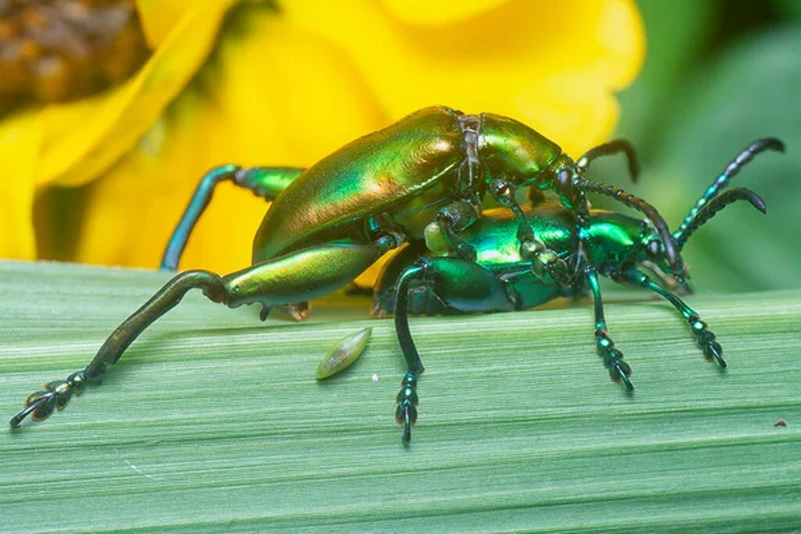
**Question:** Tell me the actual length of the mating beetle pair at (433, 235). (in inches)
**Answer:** 1.6 inches

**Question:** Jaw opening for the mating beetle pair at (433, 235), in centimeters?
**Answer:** 1.8 centimeters

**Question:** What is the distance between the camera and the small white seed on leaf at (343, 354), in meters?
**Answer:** 0.064 meters

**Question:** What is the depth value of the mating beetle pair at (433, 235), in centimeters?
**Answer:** 7.2 centimeters

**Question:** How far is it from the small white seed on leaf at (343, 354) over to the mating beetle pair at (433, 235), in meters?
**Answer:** 0.011 meters

